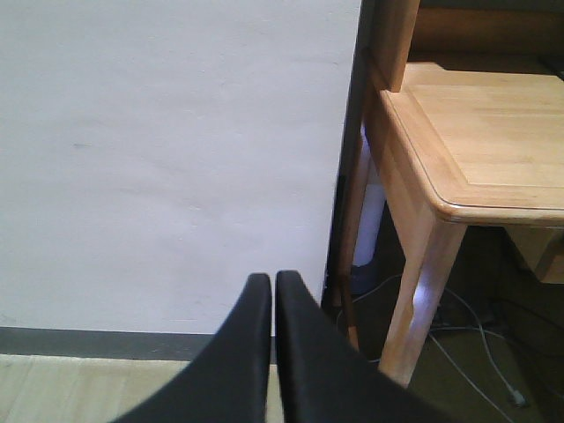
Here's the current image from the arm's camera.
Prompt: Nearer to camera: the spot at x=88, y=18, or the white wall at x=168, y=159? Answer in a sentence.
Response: Comparing the spot at x=88, y=18 with the white wall at x=168, y=159, the nearer to the camera is the spot at x=88, y=18.

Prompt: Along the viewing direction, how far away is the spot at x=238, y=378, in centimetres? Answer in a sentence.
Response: The distance between the lens and the spot at x=238, y=378 is 7.0cm.

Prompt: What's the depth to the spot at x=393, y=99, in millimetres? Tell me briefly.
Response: The spot at x=393, y=99 appears at a camera distance of 684mm.

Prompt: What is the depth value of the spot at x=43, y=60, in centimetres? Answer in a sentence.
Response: The distance from the camera to the spot at x=43, y=60 is 67.5cm.

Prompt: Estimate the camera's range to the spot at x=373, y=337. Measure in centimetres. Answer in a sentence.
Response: Looking through the camera, the spot at x=373, y=337 is about 122.1cm away.

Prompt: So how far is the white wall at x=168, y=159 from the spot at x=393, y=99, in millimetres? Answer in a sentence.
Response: The estimated distance from the spot at x=393, y=99 to the white wall at x=168, y=159 is 395mm.

